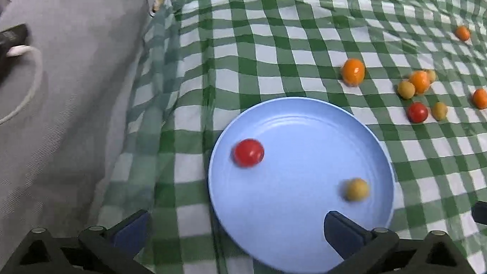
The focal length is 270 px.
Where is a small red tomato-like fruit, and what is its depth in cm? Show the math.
Location: (248, 151)
Opposite edges: (234, 159), (262, 145)
Apparent size = sqrt((262 - 234)^2 + (159 - 145)^2) = 31 px
Physical size: about 3.2 cm
Distance from the camera = focal length * physical size / apparent size = 270 * 3.2 / 31 = 27.9 cm
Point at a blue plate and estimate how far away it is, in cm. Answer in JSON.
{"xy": [272, 206], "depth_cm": 25.8}
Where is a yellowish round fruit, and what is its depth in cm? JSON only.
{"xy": [357, 188], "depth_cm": 25.2}
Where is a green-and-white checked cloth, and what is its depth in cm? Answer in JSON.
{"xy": [272, 0], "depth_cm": 43.4}
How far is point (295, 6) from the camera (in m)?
0.424
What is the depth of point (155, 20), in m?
0.386
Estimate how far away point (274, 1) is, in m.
0.433
